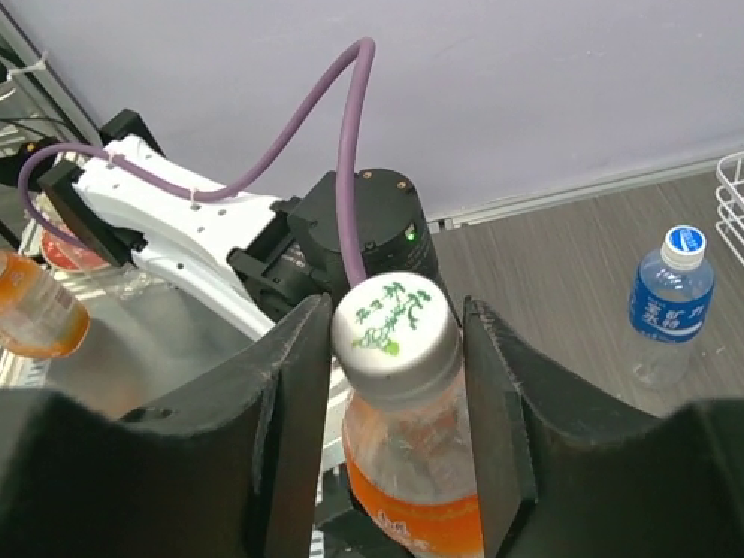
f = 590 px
Input: Is the width of the white cap at (395,330) above 54 mm?
Output: No.
Input: Checking: how far is the white cap at (395,330) from my camera right now?
Output: 137 mm.
